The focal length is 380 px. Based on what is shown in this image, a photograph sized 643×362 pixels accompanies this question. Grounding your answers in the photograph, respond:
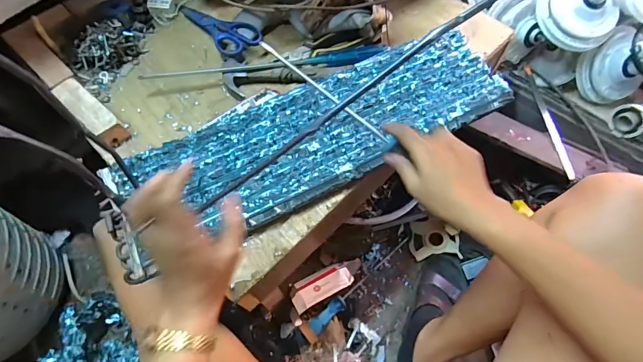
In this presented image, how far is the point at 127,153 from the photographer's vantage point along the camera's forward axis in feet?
1.810

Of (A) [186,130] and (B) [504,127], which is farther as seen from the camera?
(B) [504,127]

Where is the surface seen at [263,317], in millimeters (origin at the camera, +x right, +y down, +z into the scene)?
(-115, 272, 753)

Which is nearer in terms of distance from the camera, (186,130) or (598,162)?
(186,130)

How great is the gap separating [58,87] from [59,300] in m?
0.437

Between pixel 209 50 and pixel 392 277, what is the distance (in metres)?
0.564

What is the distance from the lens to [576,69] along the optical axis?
74.4cm

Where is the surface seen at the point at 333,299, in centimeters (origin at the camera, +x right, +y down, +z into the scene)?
(2.3, 23.5, 75.2)

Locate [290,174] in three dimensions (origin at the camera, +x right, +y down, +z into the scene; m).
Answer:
(-0.043, -0.009, 0.516)

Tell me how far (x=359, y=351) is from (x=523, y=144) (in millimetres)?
490

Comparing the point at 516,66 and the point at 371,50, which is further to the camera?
the point at 516,66

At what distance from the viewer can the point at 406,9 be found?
67.8 cm

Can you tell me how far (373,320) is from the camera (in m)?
0.756

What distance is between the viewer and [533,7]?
69.9 centimetres

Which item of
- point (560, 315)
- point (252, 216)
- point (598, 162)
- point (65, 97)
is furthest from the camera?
point (598, 162)

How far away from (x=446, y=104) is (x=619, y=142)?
419 mm

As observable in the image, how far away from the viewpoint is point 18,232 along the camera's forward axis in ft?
2.158

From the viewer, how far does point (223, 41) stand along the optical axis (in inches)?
24.84

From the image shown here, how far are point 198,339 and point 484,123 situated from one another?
622 mm

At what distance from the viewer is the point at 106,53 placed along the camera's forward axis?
1.972 feet

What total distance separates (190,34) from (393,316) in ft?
2.144

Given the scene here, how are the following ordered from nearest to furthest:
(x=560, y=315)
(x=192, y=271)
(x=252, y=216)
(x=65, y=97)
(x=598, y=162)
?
1. (x=192, y=271)
2. (x=560, y=315)
3. (x=252, y=216)
4. (x=65, y=97)
5. (x=598, y=162)

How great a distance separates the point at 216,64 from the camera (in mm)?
628
